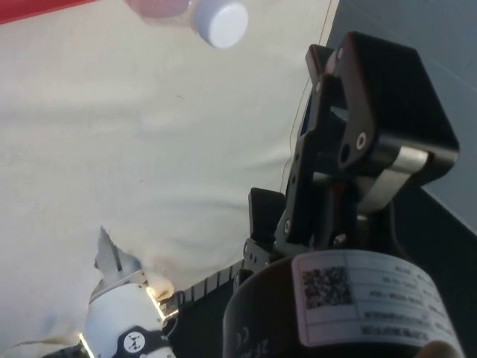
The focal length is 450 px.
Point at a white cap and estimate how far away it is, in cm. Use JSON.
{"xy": [220, 20], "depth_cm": 27.2}
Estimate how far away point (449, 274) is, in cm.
125.7
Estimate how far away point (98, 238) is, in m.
0.749
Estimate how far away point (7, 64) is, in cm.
45.7
